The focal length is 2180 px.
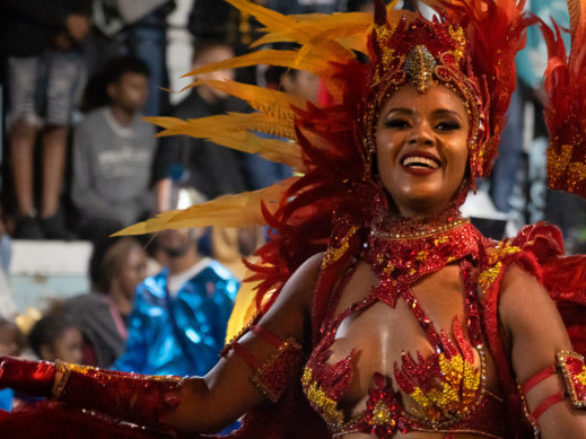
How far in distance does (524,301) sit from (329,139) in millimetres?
913

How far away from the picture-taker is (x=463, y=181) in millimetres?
4206

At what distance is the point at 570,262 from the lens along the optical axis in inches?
177

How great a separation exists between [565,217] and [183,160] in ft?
7.37

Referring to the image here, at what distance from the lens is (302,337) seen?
459cm

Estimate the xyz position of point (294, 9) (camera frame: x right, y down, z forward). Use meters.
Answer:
(0.01, -1.19, 12.33)

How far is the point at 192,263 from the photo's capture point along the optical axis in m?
10.5

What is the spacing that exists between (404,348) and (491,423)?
213 mm

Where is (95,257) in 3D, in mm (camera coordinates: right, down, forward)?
(-1033, 201, 11411)

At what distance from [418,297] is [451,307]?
3.0 inches

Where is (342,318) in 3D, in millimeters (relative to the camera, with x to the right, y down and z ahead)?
(97, 194, 4262)

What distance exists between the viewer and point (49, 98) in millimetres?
11537

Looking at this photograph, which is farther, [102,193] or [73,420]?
[102,193]

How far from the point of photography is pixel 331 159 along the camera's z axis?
477cm

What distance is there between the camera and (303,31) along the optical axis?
467cm

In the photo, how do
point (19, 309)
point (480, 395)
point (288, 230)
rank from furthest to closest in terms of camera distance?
point (19, 309) > point (288, 230) > point (480, 395)

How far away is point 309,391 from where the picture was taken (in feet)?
13.6

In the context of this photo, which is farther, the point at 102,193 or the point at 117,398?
the point at 102,193

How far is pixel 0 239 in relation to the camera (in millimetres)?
11169

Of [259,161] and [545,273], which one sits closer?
[545,273]

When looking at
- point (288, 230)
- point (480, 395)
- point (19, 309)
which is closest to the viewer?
point (480, 395)

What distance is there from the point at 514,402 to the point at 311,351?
0.73 m

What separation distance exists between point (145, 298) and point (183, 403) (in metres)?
4.54
